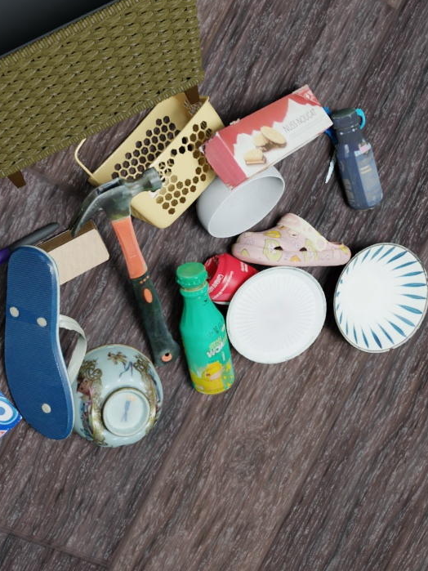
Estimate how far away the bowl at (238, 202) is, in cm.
110.4
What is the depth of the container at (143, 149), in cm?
104.5
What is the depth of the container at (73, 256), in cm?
106.7
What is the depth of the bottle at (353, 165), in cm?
117.3
